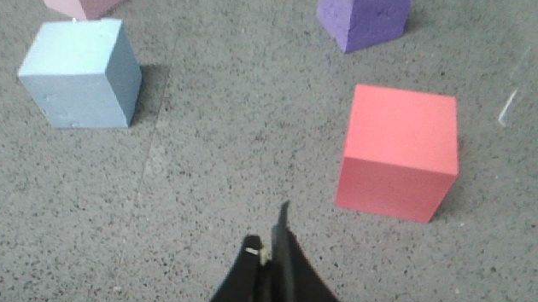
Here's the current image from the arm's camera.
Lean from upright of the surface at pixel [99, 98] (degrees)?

0

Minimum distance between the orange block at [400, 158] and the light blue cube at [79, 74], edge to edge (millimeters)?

167

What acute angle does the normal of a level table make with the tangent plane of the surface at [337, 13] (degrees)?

1

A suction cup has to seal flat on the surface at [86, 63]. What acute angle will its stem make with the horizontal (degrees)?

89

